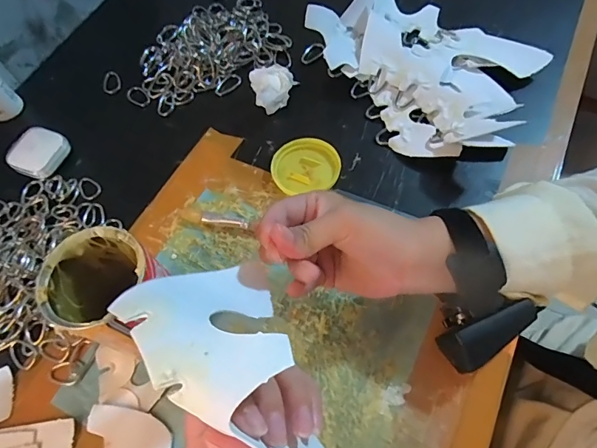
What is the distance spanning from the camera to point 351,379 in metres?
0.32

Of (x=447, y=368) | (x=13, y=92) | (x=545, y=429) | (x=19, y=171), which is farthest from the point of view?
(x=13, y=92)

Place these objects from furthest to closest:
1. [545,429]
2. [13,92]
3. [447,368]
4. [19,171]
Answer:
[13,92], [19,171], [545,429], [447,368]

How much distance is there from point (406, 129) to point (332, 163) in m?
0.08

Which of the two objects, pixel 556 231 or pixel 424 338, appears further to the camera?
pixel 424 338

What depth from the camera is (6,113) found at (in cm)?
47.3

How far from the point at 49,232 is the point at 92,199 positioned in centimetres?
4.9

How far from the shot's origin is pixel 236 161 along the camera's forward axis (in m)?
0.42

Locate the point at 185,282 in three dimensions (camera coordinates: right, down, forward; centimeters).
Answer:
(-6.2, 3.2, 22.7)

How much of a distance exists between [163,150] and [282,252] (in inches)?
10.25

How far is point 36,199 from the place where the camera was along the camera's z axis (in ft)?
1.36

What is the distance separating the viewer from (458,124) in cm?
38.8

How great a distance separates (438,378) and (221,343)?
0.21m

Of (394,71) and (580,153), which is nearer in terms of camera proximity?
(394,71)

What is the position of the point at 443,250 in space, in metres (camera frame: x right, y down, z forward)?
(0.097, 0.018, 0.278)

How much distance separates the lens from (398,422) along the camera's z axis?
11.96 inches

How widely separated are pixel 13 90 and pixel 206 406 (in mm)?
483

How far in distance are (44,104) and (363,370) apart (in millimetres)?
463

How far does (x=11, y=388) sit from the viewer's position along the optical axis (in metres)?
0.34

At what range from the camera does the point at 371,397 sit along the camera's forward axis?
1.024 feet

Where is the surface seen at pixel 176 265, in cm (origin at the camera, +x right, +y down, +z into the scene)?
(-10.9, 3.7, 37.3)

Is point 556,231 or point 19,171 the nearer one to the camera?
point 556,231

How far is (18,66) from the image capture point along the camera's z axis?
1.982 feet
